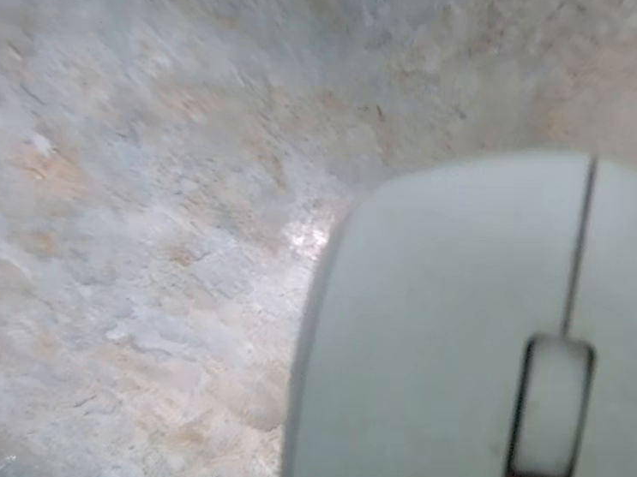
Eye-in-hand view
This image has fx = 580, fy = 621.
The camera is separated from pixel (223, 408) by 168 mm.
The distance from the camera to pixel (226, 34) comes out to 134 mm.
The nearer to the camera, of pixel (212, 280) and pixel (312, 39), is pixel (312, 39).
